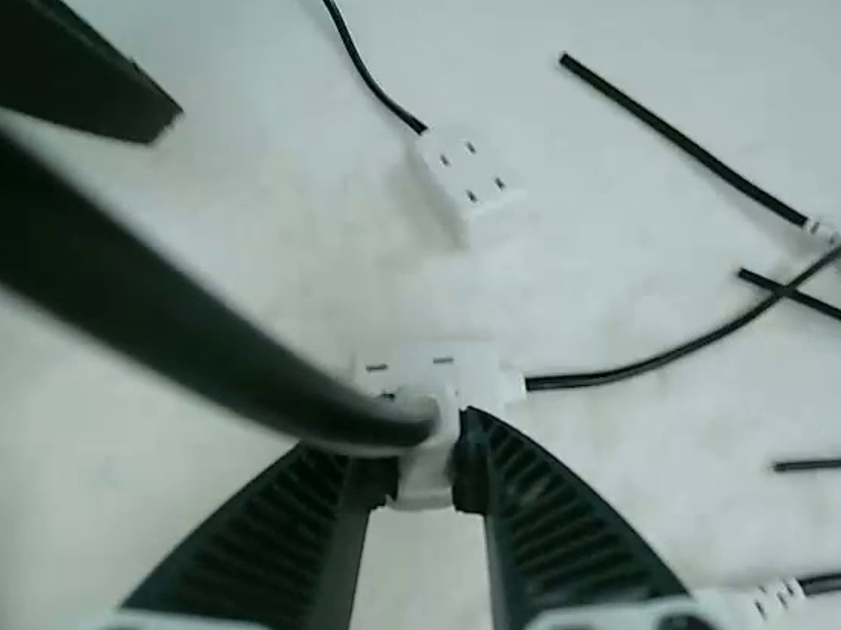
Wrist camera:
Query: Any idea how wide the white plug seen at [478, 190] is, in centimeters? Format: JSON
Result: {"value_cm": 2.9}
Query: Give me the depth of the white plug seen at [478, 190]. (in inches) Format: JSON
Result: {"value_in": 10.4}
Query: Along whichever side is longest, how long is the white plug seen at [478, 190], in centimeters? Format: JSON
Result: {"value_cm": 5.2}
